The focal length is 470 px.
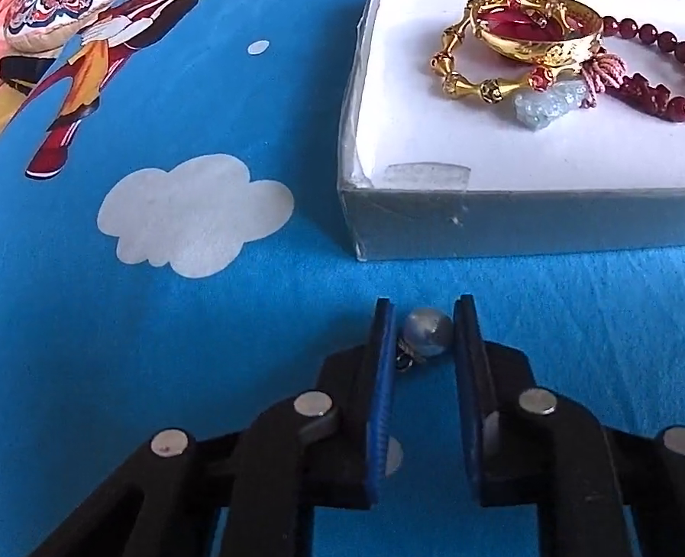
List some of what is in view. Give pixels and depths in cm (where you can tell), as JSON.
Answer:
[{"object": "grey pearl earring", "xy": [426, 332], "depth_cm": 12.4}, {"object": "pale blue stone", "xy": [550, 99], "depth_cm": 15.8}, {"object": "dark red bead bracelet", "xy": [665, 79]}, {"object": "gold bangle", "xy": [535, 33]}, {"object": "grey shallow tray", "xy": [627, 216], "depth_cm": 11.8}]

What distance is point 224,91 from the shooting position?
0.721 feet

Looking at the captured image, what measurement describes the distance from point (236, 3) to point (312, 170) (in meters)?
0.19

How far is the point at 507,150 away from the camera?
164 mm

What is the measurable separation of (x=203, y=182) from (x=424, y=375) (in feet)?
0.38

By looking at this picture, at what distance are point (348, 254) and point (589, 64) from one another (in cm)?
12.7

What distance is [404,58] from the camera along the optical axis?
20.1 cm

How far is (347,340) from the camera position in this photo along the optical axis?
5.41 inches

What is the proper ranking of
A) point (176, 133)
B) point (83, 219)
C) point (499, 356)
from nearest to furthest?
point (499, 356)
point (83, 219)
point (176, 133)

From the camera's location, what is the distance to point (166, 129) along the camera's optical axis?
21.1 cm

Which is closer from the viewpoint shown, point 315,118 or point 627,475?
point 627,475

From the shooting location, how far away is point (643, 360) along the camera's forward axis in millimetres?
115

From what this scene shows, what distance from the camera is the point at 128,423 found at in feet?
0.44

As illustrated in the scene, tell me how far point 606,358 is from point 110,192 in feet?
0.67

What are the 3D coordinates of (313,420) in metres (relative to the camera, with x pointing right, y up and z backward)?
(-0.006, -0.024, -0.079)

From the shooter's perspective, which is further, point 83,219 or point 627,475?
point 83,219

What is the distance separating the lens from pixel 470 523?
10.4 centimetres

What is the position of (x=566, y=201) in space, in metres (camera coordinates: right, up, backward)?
(0.060, 0.020, -0.115)
